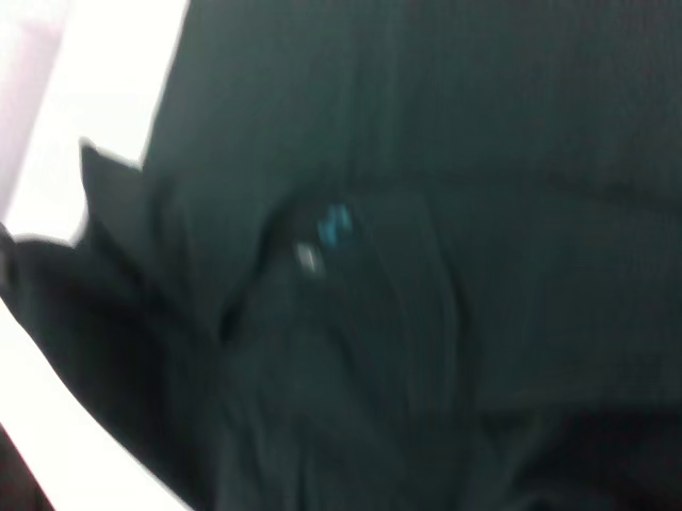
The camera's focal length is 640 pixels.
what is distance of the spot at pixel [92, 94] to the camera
681 millimeters

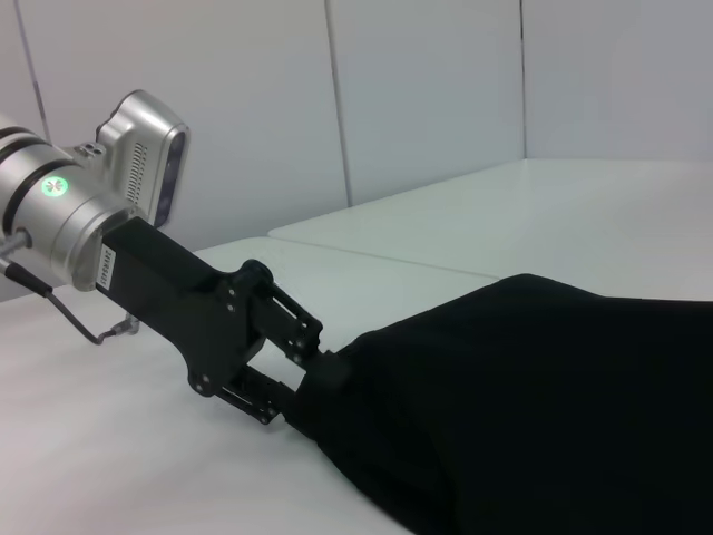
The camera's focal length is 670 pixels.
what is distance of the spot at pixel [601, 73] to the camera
1108 millimeters

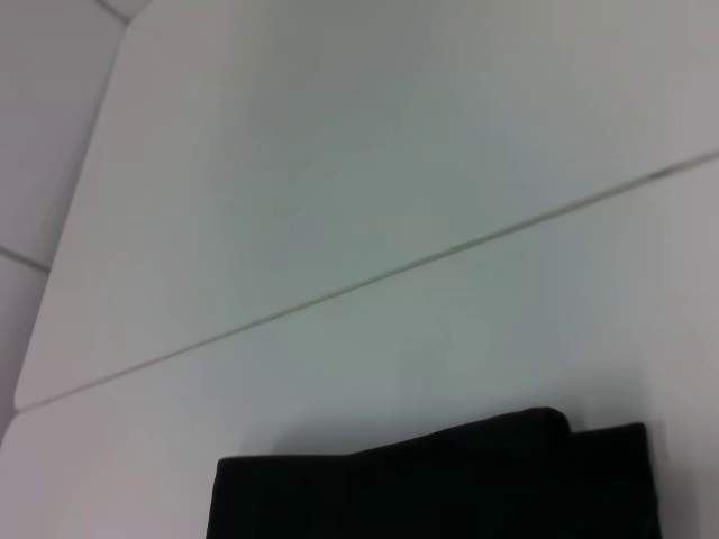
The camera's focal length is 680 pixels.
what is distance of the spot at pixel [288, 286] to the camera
487 millimeters

